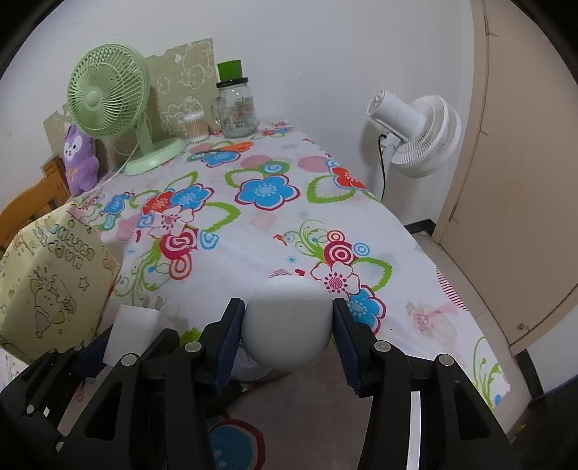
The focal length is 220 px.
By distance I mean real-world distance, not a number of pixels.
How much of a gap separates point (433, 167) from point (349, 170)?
339 mm

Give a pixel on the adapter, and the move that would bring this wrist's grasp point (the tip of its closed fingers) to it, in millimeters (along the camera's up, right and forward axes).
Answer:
[134,333], offset (-17, -97, -22)

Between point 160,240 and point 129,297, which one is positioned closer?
point 129,297

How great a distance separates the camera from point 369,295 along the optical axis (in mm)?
162

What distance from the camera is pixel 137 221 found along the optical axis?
0.259m

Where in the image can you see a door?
(513, 181)

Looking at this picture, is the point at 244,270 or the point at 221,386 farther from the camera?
the point at 244,270

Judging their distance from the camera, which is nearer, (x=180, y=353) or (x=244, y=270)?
(x=180, y=353)

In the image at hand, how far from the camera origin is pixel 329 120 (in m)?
0.611

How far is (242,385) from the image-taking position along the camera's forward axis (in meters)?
0.122

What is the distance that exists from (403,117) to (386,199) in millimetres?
516

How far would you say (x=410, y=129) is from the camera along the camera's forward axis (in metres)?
0.486

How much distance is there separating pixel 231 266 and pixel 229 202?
0.104 meters

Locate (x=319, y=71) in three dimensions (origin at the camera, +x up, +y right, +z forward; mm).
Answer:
(509, 93, 488)

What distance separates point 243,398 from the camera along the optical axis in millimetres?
116

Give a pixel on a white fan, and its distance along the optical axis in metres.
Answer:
[415, 130], 0.482 metres

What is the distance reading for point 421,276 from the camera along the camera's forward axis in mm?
168

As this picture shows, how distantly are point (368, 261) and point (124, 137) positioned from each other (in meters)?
0.685

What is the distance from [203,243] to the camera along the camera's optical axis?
21.6 centimetres

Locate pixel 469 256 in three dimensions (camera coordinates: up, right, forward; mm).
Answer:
(-49, 978, 899)
